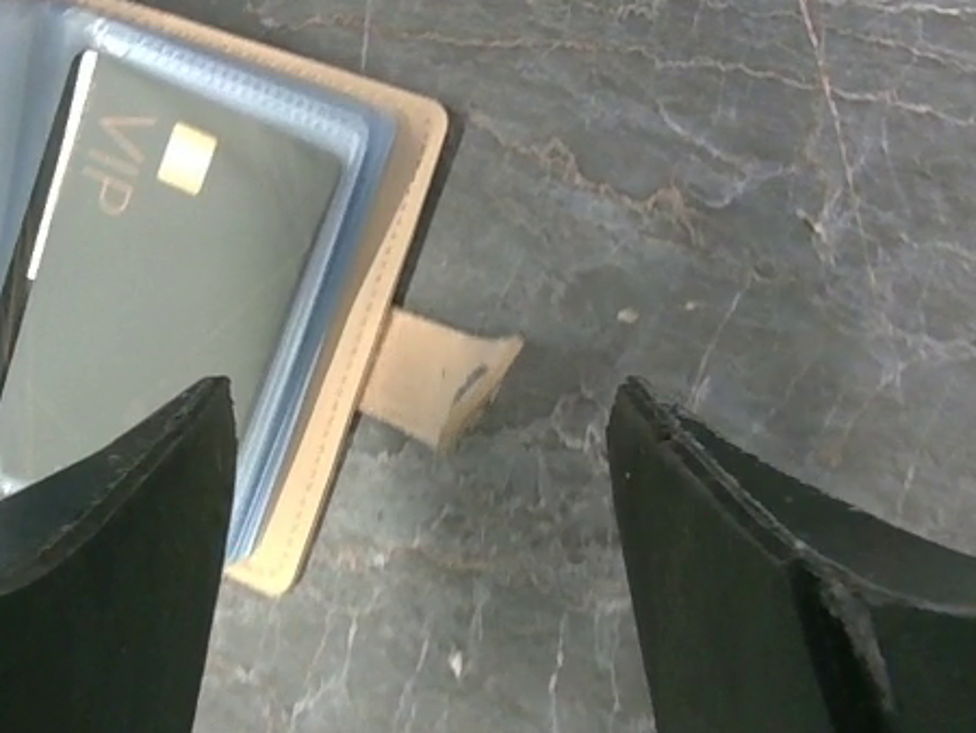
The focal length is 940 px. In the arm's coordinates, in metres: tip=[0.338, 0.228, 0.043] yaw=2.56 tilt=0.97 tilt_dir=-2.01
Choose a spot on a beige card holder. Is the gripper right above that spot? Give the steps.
Beige card holder: at (413, 374)
Going straight down, the gripper lands at: (460, 386)
Error right in the picture ~ -0.010 m
Error up in the picture ~ 0.002 m
Picture right, in the arm's axes = (cos(yaw), sin(yaw)) = (cos(2.56), sin(2.56)) = (-0.836, 0.549)
Picture up, in the arm's axes = (-sin(yaw), cos(yaw)) = (-0.549, -0.836)
Move = error right * picture right + error up * picture up = -0.010 * (-0.836, 0.549) + 0.002 * (-0.549, -0.836) = (0.007, -0.007) m
Goal = tip + move = (0.338, 0.228) + (0.007, -0.007) = (0.345, 0.221) m
Length of the move = sqrt(0.007**2 + (-0.007)**2) = 0.010 m
Lined up (within 0.02 m)? 0.010 < 0.02, so yes
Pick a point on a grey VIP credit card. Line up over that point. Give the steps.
Grey VIP credit card: at (170, 233)
Going straight down, the gripper lands at: (460, 386)
Error right in the picture ~ -0.054 m
Error up in the picture ~ 0.031 m
Picture right, in the arm's axes = (cos(yaw), sin(yaw)) = (cos(2.56), sin(2.56)) = (-0.836, 0.549)
Picture up, in the arm's axes = (-sin(yaw), cos(yaw)) = (-0.549, -0.836)
Move = error right * picture right + error up * picture up = -0.054 * (-0.836, 0.549) + 0.031 * (-0.549, -0.836) = (0.028, -0.056) m
Goal = tip + move = (0.338, 0.228) + (0.028, -0.056) = (0.366, 0.172) m
Length of the move = sqrt(0.028**2 + (-0.056)**2) = 0.063 m
Lined up to begin with (within 0.02 m)? 0.063 >= 0.02, so no
